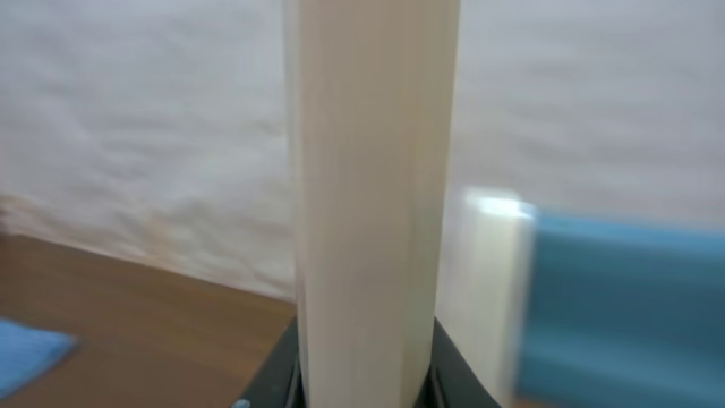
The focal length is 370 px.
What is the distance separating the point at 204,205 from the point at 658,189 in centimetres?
56.0

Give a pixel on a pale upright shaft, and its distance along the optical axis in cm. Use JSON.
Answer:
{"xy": [368, 194], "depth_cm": 5.3}

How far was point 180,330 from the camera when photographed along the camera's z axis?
0.49 m

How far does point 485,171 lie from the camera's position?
15.92 inches

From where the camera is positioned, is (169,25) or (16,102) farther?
(16,102)

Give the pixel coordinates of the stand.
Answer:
(623, 306)

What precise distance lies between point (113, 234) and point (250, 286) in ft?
0.97

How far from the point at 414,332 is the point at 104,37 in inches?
26.46

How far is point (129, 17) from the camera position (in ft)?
1.69

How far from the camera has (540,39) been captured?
0.35 meters

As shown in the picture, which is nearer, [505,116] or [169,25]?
[505,116]

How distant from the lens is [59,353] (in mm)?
448

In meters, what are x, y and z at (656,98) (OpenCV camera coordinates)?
(0.270, -0.099, 0.336)

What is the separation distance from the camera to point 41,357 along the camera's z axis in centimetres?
44.0

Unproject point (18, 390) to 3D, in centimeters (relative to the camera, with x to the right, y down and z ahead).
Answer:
(-37.3, 20.0, 40.4)

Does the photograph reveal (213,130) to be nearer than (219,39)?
No

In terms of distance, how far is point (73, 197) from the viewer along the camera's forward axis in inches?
26.45

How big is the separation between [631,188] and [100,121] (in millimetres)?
734

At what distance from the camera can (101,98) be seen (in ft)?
1.90
